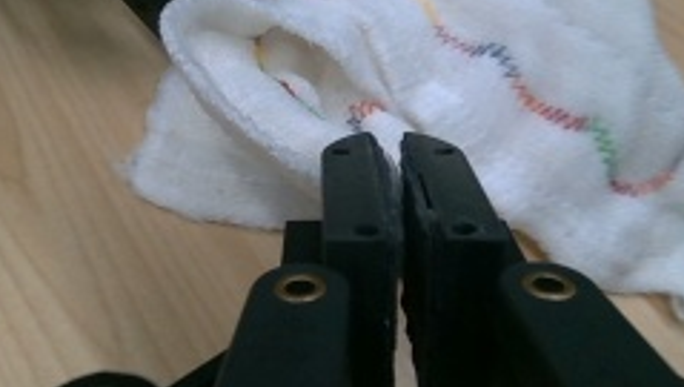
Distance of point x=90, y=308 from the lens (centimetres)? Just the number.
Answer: 14.1
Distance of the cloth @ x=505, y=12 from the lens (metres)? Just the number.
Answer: 0.163
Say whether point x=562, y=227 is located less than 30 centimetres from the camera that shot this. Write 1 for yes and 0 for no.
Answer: 1
